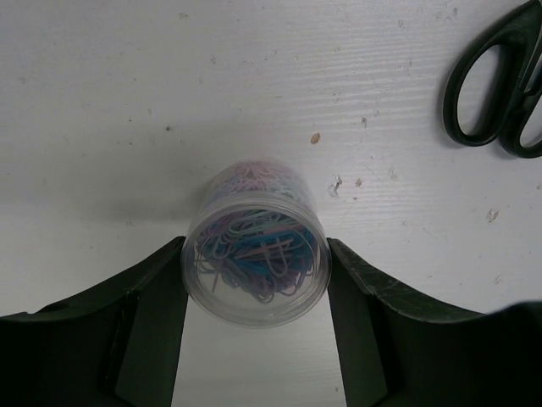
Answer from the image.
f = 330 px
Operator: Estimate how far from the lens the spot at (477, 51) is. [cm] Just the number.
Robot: 14.1
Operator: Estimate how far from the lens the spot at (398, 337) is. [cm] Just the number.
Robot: 6.5
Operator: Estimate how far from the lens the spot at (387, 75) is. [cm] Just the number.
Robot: 15.0
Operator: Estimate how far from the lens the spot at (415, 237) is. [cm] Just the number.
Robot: 18.4
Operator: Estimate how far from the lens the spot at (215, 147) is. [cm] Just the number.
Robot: 16.1
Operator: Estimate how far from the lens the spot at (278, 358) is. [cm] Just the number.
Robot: 21.9
